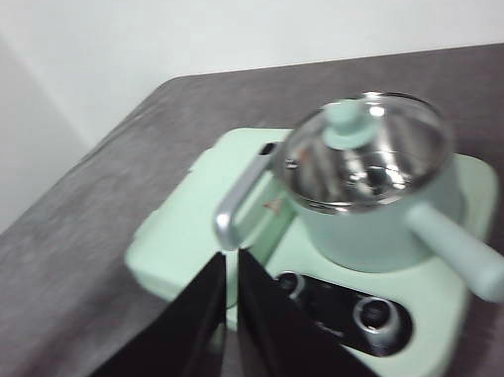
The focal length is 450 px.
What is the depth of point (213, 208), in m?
0.514
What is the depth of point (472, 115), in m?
0.584
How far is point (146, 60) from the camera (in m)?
1.149
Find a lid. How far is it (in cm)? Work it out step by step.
Location: (370, 147)
Edges: (277, 176), (449, 128)
Size in the image = sqrt((449 - 277)^2 + (176 - 128)^2) = 179 px
Actual size ≈ 15.1 cm
Depth = focal length * actual size / size in the image = 450 * 15.1 / 179 = 38.0 cm
